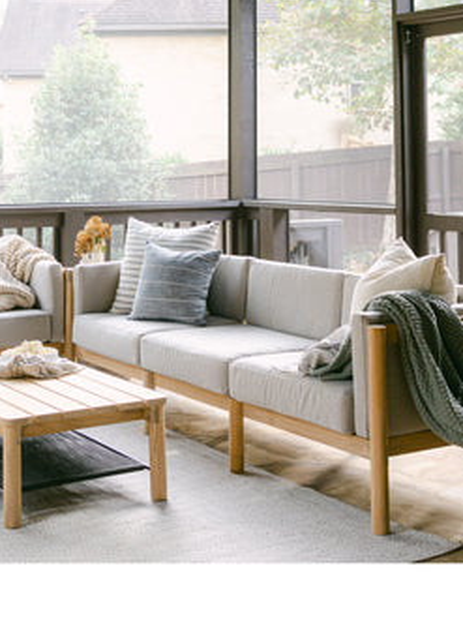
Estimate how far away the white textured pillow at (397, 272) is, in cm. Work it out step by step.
Opposite edges: (352, 296), (455, 284)
Physical size ≈ 36.1 cm
Apparent size = √((455 − 352)² + (296 − 284)²) = 104 px
Focal length ≈ 900 px
Depth = focal length × physical size ÷ apparent size = 900 × 36.1 ÷ 104 = 312.4 cm
